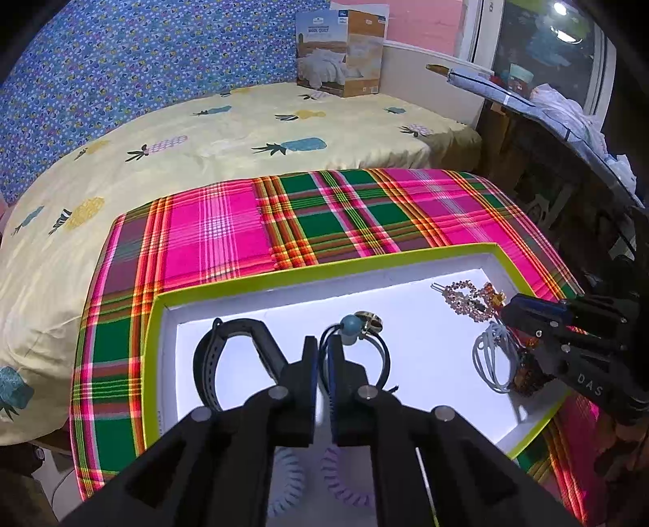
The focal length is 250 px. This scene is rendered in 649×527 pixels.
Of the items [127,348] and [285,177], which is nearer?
[127,348]

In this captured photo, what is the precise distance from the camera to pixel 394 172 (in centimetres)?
31.1

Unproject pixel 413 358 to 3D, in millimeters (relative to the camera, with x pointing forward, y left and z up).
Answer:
(152, -62, -53)

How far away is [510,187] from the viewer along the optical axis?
916 millimetres

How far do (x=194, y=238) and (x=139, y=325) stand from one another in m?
0.09

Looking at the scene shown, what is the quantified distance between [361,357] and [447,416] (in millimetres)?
89

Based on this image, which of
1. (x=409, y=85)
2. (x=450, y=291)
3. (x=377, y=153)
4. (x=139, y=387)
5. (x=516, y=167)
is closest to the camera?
(x=139, y=387)

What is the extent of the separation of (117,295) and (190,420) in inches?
6.52

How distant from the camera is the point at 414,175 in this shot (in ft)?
1.03

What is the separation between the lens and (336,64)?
900 millimetres

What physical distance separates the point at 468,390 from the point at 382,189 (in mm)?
235

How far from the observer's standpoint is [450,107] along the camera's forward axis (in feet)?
2.98

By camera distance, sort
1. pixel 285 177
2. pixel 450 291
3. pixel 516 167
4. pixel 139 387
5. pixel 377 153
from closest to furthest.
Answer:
pixel 139 387
pixel 450 291
pixel 285 177
pixel 377 153
pixel 516 167

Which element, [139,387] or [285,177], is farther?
[285,177]

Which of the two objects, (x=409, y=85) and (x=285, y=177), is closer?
(x=285, y=177)

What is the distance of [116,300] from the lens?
15.5 centimetres

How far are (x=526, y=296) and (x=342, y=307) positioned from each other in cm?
15.5

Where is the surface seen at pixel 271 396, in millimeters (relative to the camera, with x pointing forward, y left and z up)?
(75, 16, -39)

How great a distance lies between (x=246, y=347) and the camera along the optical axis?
0.15m

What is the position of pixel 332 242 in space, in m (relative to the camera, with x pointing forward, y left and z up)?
(0.215, -0.010, 0.031)

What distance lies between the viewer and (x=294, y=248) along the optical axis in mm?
207

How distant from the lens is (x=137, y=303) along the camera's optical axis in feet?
0.52

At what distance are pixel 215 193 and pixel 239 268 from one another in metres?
0.12
